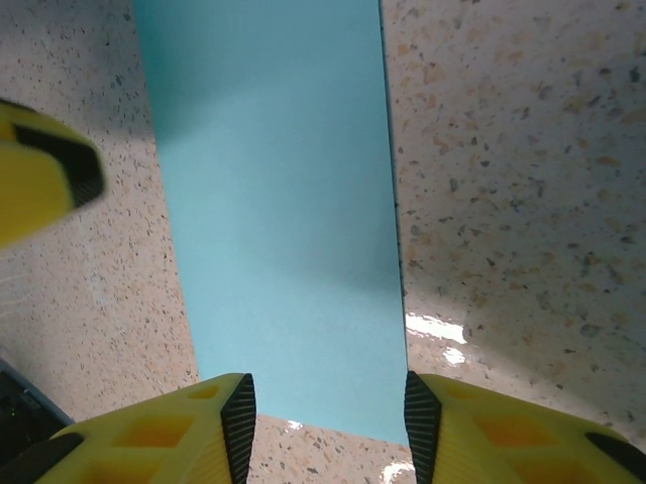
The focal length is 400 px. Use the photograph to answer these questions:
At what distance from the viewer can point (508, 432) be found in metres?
0.070

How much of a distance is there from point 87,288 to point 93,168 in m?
0.176

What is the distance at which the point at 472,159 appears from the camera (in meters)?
0.093

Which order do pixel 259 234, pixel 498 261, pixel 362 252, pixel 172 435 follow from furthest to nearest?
pixel 259 234
pixel 362 252
pixel 498 261
pixel 172 435

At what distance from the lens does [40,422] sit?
37.8cm

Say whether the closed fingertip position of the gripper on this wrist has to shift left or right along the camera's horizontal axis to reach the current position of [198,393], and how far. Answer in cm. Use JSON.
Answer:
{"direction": "left", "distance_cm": 2.6}

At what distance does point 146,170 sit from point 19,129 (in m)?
0.073

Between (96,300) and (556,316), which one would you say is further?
(96,300)

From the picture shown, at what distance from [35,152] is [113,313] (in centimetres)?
17.3

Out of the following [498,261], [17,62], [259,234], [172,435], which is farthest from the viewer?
[17,62]

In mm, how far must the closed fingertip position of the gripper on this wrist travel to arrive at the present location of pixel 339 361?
42

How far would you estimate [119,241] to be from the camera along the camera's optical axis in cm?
20.9

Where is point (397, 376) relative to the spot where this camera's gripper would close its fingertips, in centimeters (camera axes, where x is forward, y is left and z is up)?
(2.9, -2.1, -0.6)

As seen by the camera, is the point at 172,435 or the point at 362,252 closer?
the point at 172,435

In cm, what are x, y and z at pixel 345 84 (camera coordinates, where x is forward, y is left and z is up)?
(10.8, -0.6, 4.4)

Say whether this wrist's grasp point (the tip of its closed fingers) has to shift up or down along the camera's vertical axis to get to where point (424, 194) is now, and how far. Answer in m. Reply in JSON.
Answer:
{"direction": "up", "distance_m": 0.048}

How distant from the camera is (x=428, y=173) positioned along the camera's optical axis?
10.0 cm

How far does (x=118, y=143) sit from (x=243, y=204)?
0.283 feet

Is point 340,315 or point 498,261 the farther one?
point 340,315

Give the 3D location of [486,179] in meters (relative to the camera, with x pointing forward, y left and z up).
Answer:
(0.092, -0.038, 0.016)

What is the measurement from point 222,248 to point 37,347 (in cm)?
30.4

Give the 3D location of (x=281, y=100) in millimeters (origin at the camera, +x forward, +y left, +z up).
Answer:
(122, 13, 45)

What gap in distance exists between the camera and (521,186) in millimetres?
88

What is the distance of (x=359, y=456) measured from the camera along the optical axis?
14.0cm

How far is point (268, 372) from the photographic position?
6.27 inches

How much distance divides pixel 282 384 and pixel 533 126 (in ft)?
0.408

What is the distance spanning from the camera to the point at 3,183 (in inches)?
3.20
